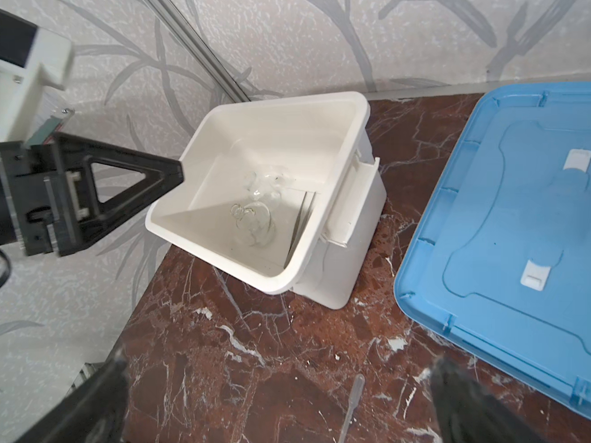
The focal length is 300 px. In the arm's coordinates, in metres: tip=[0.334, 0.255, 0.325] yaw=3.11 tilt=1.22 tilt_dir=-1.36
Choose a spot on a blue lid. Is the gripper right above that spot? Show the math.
Blue lid: pixel (559, 266)
Going straight down, the gripper lands at: (449, 429)
Offset right in the image ≈ 0.147 m
Offset up in the image ≈ 0.121 m
Image right, in the arm's axes = (cos(yaw), sin(yaw)) = (cos(3.11), sin(3.11)) = (-1.000, 0.032)
Image up, in the arm's axes = (-sin(yaw), cos(yaw)) = (-0.032, -1.000)
Move = offset right × image right + offset up × image up = 0.147 × (-1.000, 0.032) + 0.121 × (-0.032, -1.000) = (-0.151, -0.116) m
Target = tip + move = (0.334, 0.255) + (-0.151, -0.116) = (0.183, 0.139) m
Length of the move = √((-0.151)² + (-0.116)²) = 0.190 m
Lined up (within 0.02 m)? 0.190 ≥ 0.02, so no
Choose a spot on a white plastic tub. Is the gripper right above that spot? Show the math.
White plastic tub: pixel (306, 135)
Going straight down, the gripper lands at: (449, 429)
Offset right in the image ≈ -0.065 m
Offset up in the image ≈ 0.336 m
Image right, in the arm's axes = (cos(yaw), sin(yaw)) = (cos(3.11), sin(3.11)) = (-1.000, 0.032)
Image up, in the arm's axes = (-sin(yaw), cos(yaw)) = (-0.032, -1.000)
Move = offset right × image right + offset up × image up = -0.065 × (-1.000, 0.032) + 0.336 × (-0.032, -1.000) = (0.054, -0.338) m
Target = tip + move = (0.334, 0.255) + (0.054, -0.338) = (0.388, -0.083) m
Length of the move = √(0.054² + (-0.338)²) = 0.342 m
Lined up (within 0.02 m)? 0.342 ≥ 0.02, so no
